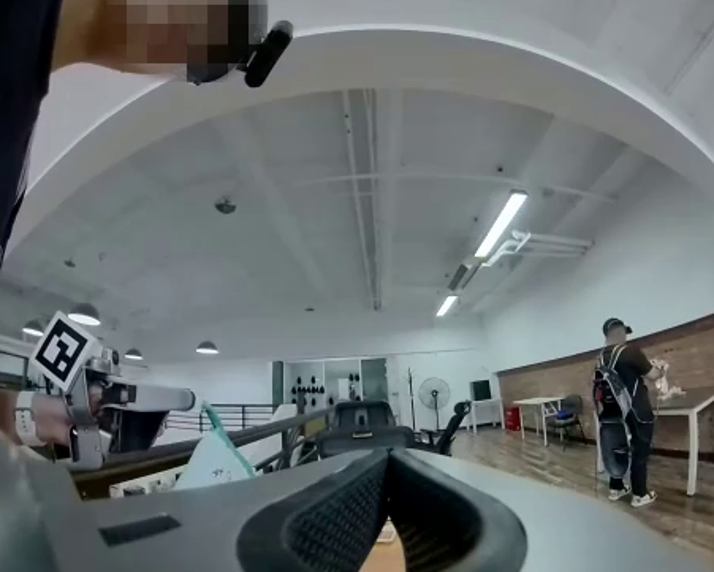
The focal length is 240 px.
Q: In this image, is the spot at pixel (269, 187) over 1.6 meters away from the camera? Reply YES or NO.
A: YES.
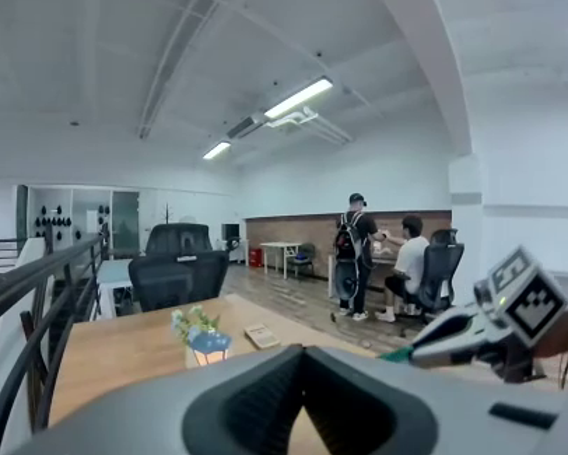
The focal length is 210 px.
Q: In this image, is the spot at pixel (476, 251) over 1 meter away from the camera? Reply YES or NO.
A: YES.
